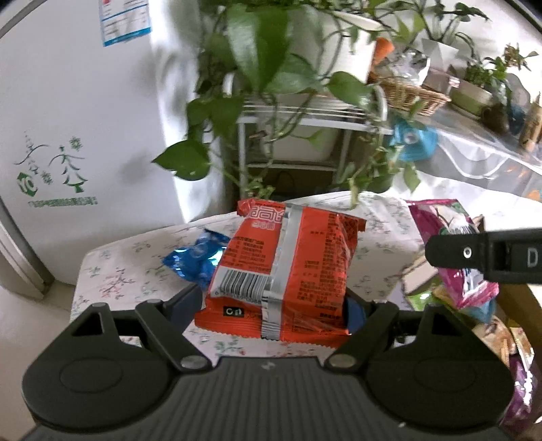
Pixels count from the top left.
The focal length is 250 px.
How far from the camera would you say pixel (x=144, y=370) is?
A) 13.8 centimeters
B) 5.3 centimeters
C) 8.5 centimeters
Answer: B) 5.3 centimeters
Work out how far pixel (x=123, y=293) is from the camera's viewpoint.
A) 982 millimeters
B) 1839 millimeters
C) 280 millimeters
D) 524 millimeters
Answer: C) 280 millimeters
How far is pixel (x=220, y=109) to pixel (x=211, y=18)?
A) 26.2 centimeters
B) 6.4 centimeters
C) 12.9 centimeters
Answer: A) 26.2 centimeters
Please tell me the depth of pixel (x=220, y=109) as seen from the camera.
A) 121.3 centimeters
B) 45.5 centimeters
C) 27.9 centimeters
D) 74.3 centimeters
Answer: C) 27.9 centimeters
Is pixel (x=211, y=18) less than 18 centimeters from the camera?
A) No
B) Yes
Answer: A) No
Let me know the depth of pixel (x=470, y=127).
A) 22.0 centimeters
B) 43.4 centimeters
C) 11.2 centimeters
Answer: B) 43.4 centimeters
